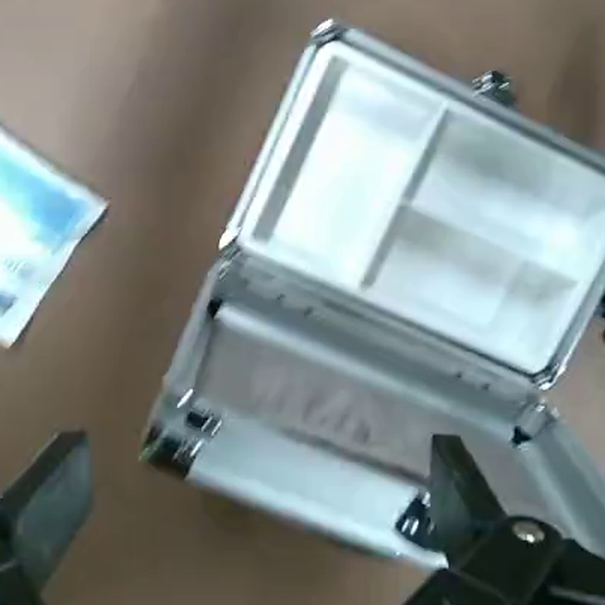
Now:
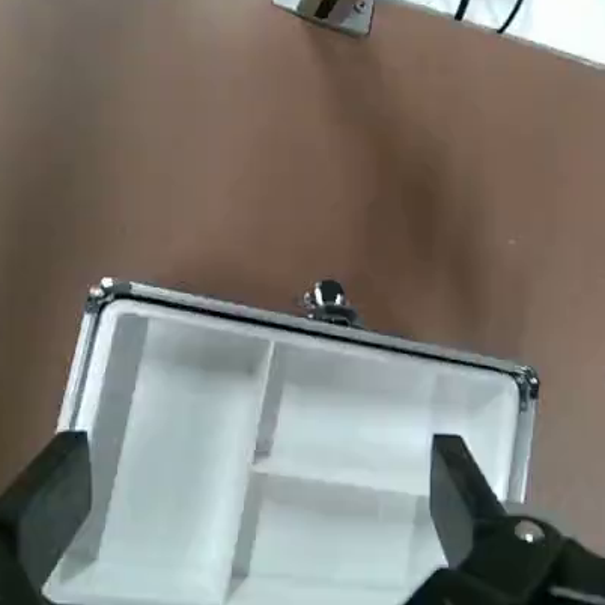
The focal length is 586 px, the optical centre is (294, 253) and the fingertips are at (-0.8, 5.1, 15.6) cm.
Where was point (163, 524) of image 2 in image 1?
[326, 224]
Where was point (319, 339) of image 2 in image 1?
[480, 112]
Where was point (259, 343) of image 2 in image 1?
[432, 104]
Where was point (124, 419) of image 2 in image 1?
[312, 138]
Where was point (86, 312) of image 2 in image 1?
[310, 43]
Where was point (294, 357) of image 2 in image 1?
[456, 122]
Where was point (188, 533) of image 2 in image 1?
[343, 236]
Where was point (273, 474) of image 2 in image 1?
[414, 210]
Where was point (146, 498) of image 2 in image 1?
[316, 202]
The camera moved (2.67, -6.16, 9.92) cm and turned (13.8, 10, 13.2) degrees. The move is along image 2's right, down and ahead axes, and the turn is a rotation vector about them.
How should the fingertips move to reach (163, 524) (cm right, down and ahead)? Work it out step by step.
In image 1: (326, 224)
Lens distortion: small
Without the rotation = (326, 224) rotated by (-13.8, -10, -13.2) degrees = (232, 371)
Disparity in y = 371 − 524 = -153 px
Pixels from centre = 371 − 253 = 118 px
Depth = (focal length × move down − pixels from centre × move ahead) / disparity = (586 × (-6.16) − 118 × 9.92) / (-153) = (-3609.76 − 1170.56) / (-153) = -4780.32 / (-153) = 31.2 cm
Right of the camera ≈ -7.0 cm
Down from the camera ≈ 14.6 cm
Offset = (right, down, depth) − fingertips = (-7.0, 14.6, 31.2) − (-0.8, 5.1, 15.6) = (-6.2, 9.5, 15.6) cm
Would closing now pinch that exact spot? no
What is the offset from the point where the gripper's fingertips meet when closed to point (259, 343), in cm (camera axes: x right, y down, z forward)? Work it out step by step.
In image 1: (432, 104)
Lens distortion: small
Without the rotation = (432, 104) rotated by (-13.8, -10, -13.2) degrees = (305, 235)
Disparity in y = 235 − 343 = -108 px
Pixels from centre = 235 − 253 = -18 px
Depth = (focal length × move down − pixels from centre × move ahead) / disparity = (586 × (-6.16) − (-18) × 9.92) / (-108) = (-3609.76 − (-178.56)) / (-108) = -3431.2 / (-108) = 31.8 cm
Right of the camera = (x − centre x) × depth / focal length = (259 − 294) × 31.8 / 586 = -1.9 cm
Down from the camera = (y − centre y) × depth / focal length = (343 − 253) × 31.8 / 586 = 4.9 cm
Offset = (right, down, depth) − fingertips = (-1.9, 4.9, 31.8) − (-0.8, 5.1, 15.6) = (-1.1, -0.2, 16.2) cm
Would closing now pinch that exact spot? no
